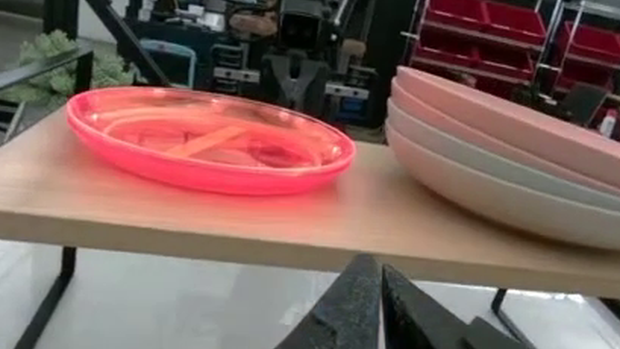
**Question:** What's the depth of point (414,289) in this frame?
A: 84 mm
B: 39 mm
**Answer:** A

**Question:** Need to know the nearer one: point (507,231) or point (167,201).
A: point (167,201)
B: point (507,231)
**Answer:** A

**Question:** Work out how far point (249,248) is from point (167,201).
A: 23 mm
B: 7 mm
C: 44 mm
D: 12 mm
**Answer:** C

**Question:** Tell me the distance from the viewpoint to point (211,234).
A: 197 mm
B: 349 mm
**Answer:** A

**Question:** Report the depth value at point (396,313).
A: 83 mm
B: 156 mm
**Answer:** A

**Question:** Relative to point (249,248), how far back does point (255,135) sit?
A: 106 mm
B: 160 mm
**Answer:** A

